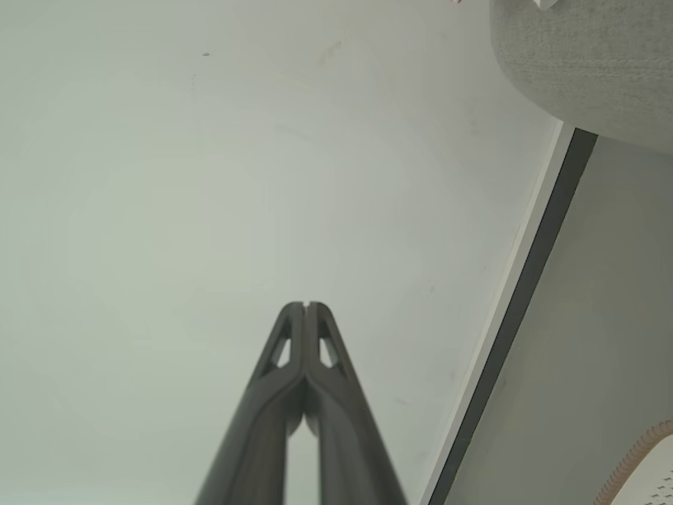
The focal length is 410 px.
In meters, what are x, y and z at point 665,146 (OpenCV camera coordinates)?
(0.199, -0.064, 0.256)

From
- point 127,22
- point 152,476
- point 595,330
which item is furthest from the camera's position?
point 152,476

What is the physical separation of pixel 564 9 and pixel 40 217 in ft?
2.252

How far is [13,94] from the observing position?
0.528 m

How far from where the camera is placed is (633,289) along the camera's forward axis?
22.47 inches

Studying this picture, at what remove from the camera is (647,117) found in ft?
0.779

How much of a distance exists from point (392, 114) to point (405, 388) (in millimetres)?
513

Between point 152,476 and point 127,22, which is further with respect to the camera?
point 152,476

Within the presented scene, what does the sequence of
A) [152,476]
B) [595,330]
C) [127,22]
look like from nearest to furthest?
[127,22], [595,330], [152,476]

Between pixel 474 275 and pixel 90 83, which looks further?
pixel 474 275

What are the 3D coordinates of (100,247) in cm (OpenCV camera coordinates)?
(-37.8, -0.9, 62.2)

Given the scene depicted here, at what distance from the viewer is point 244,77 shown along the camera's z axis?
1.829 ft

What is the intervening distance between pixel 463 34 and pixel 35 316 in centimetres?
80.3

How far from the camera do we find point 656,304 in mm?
533

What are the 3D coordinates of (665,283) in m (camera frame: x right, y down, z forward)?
(0.420, 0.040, 0.525)

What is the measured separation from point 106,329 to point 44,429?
30.1 centimetres

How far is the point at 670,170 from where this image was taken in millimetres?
539

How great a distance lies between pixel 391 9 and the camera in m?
0.548

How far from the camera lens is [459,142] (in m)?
0.625

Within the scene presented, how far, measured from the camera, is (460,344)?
76.9 centimetres

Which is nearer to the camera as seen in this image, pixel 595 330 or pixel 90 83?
pixel 90 83

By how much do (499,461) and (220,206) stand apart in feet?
2.433

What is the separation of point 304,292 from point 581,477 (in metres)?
0.525
